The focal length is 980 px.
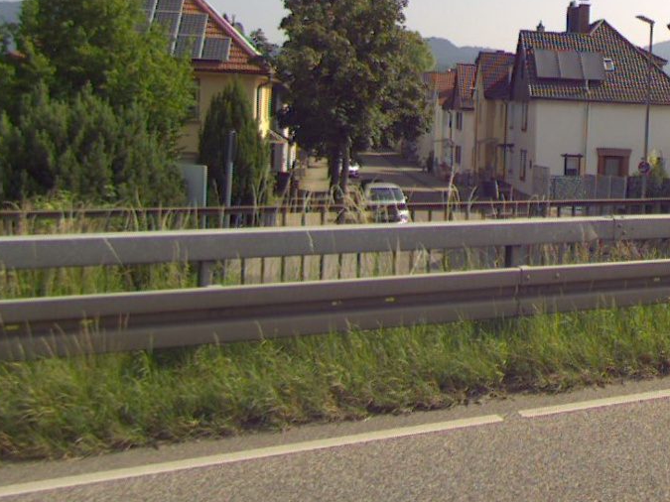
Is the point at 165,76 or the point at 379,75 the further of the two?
the point at 165,76

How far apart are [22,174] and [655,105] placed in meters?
42.1

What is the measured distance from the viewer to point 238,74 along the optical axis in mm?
37408

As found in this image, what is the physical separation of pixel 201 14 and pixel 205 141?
922 centimetres

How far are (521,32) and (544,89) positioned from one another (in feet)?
14.0

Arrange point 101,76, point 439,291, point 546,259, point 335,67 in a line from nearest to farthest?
point 439,291, point 546,259, point 335,67, point 101,76

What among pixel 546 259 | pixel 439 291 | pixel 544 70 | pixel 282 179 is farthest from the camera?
pixel 282 179

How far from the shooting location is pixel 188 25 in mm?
31728

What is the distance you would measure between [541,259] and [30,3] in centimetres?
2721

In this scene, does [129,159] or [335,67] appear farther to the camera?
[335,67]

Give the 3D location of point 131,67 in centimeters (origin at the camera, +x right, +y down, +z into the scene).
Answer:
(-605, -538, 3085)

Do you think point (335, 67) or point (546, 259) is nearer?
point (546, 259)

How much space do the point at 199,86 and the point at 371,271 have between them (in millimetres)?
32649

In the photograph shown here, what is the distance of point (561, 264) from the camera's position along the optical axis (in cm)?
621

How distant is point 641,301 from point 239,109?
84.3 feet

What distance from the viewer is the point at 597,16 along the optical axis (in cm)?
5405

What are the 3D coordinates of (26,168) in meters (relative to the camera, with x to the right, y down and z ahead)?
(-4.90, -1.35, 17.02)

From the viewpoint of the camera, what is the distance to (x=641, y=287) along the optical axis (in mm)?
6457

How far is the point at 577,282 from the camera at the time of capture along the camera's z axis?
6.35 m

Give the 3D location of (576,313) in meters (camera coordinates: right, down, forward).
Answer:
(1.60, 0.41, 6.40)

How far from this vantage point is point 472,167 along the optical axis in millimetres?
70746

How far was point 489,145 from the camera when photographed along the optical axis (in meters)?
66.2

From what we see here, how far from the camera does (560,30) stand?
53.2 meters
